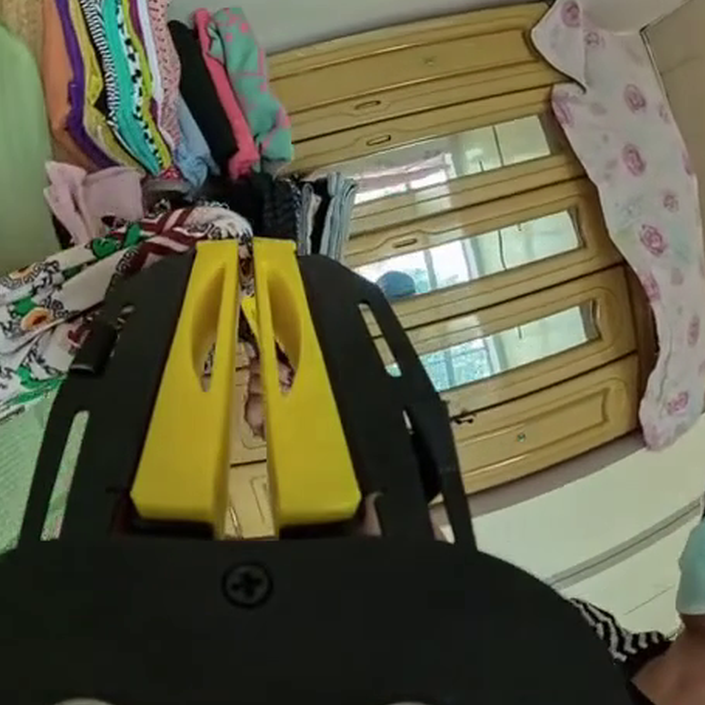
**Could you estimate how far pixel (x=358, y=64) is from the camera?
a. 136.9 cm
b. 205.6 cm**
a

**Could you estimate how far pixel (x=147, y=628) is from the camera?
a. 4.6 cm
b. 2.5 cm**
a

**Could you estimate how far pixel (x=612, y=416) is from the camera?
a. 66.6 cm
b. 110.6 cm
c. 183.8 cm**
c

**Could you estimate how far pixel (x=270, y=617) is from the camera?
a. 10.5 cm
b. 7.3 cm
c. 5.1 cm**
c

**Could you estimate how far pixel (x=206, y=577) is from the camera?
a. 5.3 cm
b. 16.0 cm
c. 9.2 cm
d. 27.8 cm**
a

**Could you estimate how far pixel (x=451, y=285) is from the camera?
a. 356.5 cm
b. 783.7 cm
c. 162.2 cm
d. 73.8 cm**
c

